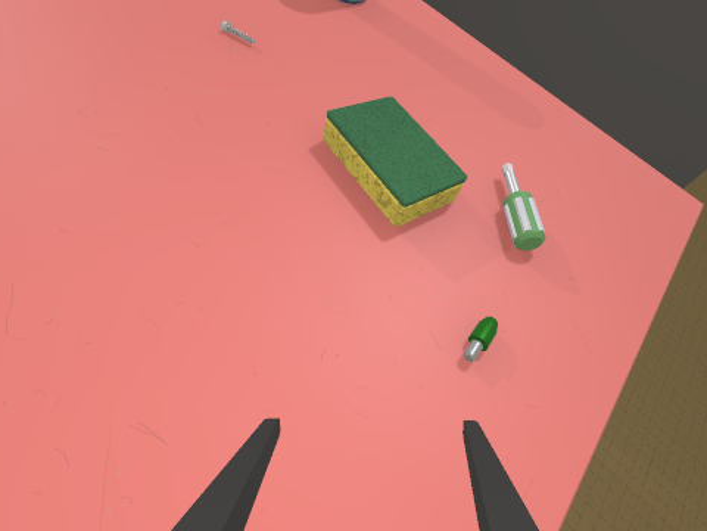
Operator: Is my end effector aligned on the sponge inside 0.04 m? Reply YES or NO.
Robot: NO
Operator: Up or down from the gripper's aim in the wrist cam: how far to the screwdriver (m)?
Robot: up by 0.033 m
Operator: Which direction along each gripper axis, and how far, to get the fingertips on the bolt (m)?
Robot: left by 0.156 m, up by 0.191 m, forward by 0.320 m
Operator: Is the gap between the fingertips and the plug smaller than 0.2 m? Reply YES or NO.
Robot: YES
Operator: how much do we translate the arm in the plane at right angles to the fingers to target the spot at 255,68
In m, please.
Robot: left by 0.127 m, up by 0.153 m
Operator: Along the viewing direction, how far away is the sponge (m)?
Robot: about 0.310 m
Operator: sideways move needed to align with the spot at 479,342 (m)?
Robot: right by 0.061 m
